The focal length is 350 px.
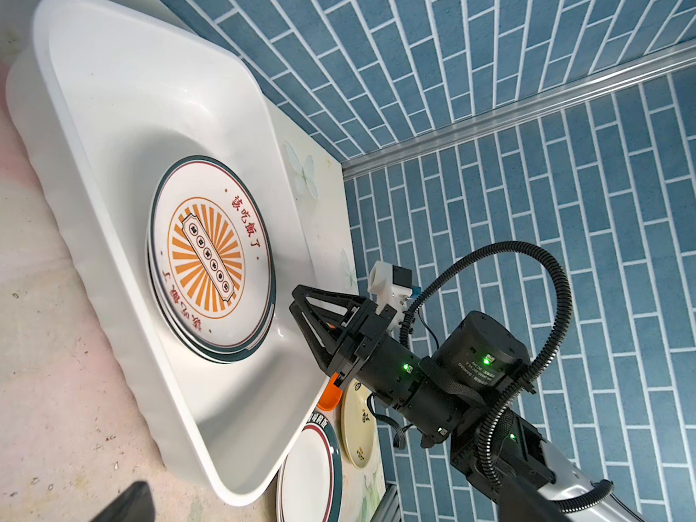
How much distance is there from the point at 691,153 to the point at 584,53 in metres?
0.258

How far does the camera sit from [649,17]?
608 millimetres

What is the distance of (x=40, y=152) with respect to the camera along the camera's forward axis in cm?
21.3

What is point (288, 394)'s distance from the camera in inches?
15.64

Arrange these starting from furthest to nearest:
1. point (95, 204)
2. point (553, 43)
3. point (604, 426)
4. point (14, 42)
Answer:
point (604, 426), point (553, 43), point (14, 42), point (95, 204)

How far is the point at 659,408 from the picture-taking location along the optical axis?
65.9cm

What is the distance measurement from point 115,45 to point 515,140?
2.496 ft

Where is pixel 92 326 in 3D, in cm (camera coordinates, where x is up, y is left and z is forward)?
(-4.5, 19.1, 24.7)

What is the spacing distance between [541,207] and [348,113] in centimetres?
43.8

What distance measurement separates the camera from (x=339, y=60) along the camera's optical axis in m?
0.558

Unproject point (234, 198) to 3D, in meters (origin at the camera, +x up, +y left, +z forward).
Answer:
(0.060, 0.125, 0.376)

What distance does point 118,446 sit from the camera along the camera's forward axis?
24.5 cm

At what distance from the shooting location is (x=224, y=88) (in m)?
0.373

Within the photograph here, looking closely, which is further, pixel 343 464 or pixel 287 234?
pixel 343 464

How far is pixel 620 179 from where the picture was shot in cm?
72.6

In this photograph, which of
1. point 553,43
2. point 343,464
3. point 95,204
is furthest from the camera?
point 553,43

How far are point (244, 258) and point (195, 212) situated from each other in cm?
7.2

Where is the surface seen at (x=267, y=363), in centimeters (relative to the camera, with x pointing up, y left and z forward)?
(-12.1, 10.3, 42.7)

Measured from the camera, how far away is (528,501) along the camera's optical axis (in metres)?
0.079

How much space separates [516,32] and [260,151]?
444 millimetres

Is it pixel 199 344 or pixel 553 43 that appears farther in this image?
pixel 553 43

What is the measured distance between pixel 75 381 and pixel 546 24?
0.723m

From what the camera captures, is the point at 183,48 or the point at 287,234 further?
the point at 287,234
